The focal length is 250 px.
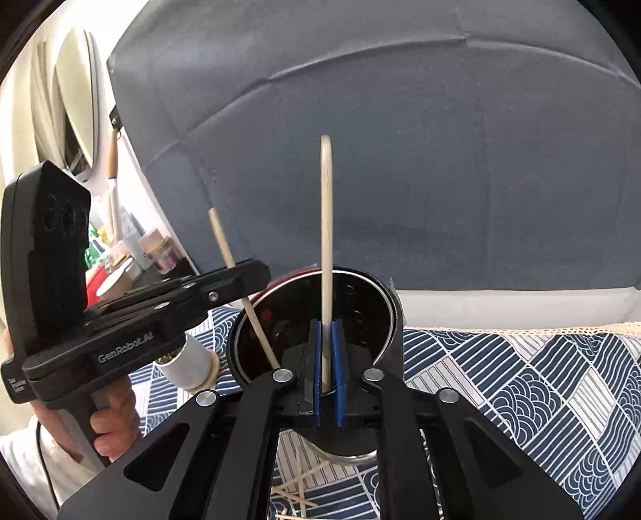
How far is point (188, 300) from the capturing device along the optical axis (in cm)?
9.8

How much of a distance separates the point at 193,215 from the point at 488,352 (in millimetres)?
510

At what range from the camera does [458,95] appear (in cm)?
15.8

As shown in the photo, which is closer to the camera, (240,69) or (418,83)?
(418,83)

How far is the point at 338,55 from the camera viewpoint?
173 mm

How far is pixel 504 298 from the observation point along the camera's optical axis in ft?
0.896

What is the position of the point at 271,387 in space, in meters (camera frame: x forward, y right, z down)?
(0.071, -0.016, 0.038)

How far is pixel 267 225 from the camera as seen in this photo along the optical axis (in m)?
0.358

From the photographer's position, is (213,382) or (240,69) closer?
(240,69)

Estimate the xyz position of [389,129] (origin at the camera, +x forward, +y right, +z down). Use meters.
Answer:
(0.210, 0.069, -0.136)

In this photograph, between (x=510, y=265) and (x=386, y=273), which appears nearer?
(x=510, y=265)

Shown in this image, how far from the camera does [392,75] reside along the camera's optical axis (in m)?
0.171

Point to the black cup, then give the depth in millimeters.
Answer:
(352, 304), 172 millimeters

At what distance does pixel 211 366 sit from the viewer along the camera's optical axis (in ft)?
1.033

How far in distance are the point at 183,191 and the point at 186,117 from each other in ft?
0.471

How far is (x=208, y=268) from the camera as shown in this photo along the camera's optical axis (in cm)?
51.4

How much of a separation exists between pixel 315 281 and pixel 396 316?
0.071 metres

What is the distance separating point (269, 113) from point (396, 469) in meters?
0.309
